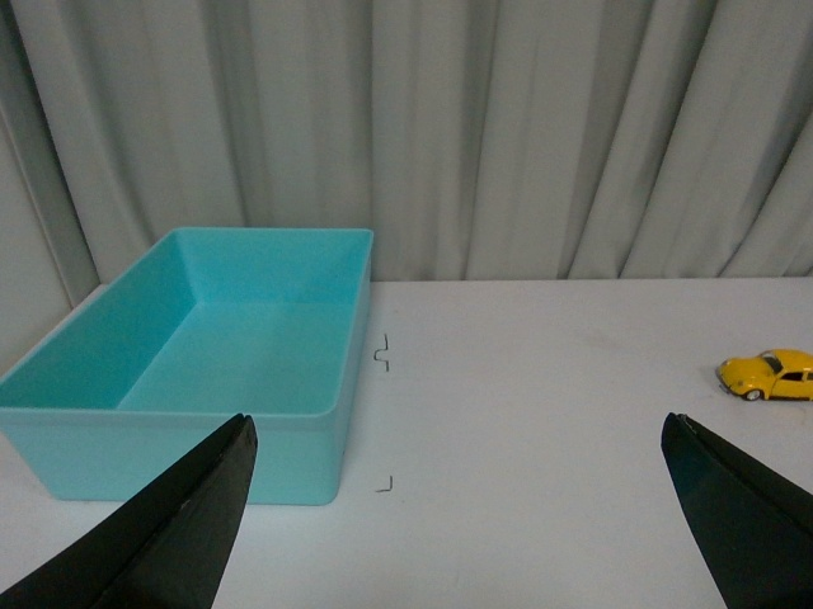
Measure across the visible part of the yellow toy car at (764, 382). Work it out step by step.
Actual size ≈ 4.4 cm
Edge pixels: (764, 352), (765, 399)
Apparent size = √((765 − 764)² + (399 − 352)²) = 47 px
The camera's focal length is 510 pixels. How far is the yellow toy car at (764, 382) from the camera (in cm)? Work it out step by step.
Distance from the camera = focal length × actual size ÷ apparent size = 510 × 4.4 ÷ 47 = 47.7 cm
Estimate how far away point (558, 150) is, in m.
0.57
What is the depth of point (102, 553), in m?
0.07
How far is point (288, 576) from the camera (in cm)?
33.5
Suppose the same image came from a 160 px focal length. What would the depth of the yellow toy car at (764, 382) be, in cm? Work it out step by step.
Distance from the camera = focal length × actual size ÷ apparent size = 160 × 4.4 ÷ 47 = 15.0 cm
